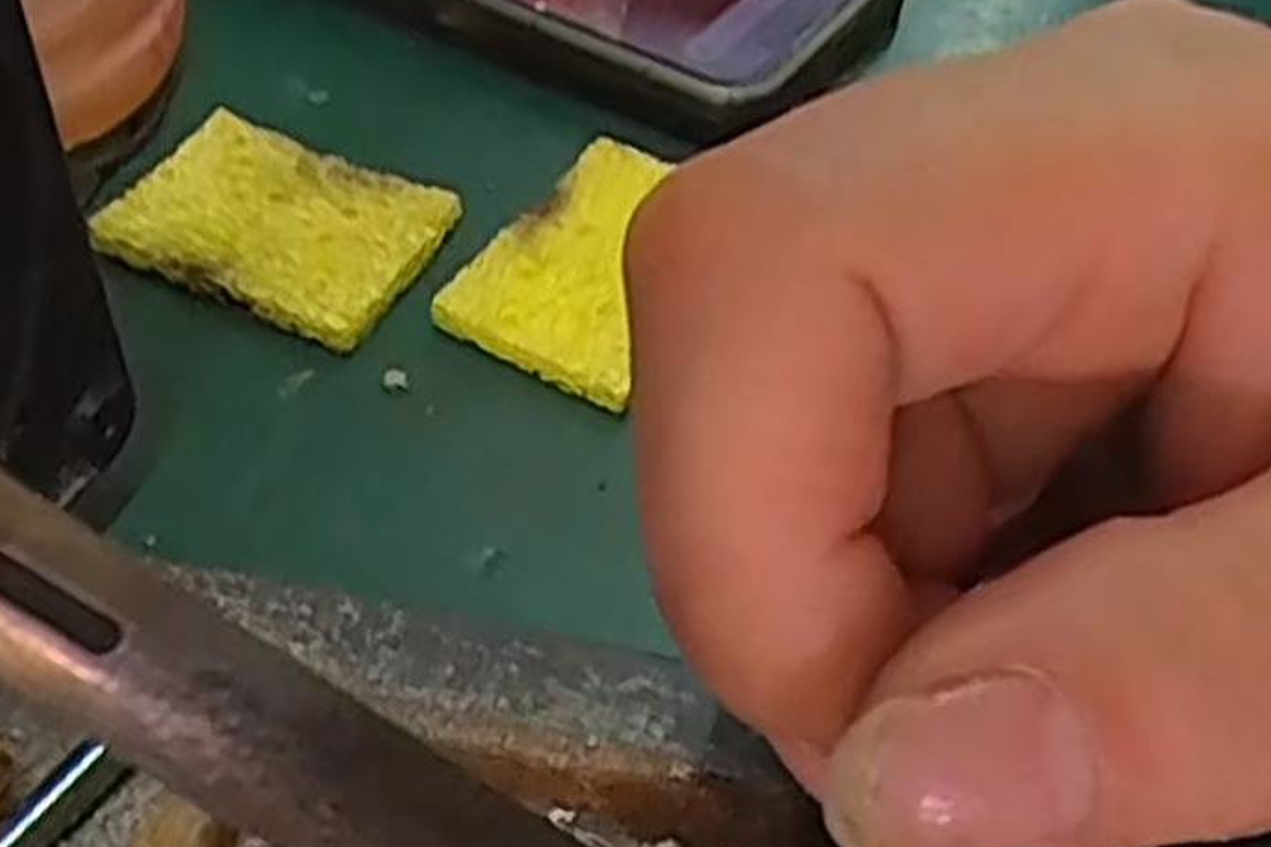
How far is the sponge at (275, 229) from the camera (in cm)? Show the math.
Edges: (90, 229), (460, 203)
Real span ≈ 6.7 cm
Span in pixels = √((460 − 90)² + (229 − 203)²) = 371 px
Focal length ≈ 1430 px
Depth = focal length × real span / span in pixels = 1430 × 6.7 / 371 = 25.8 cm
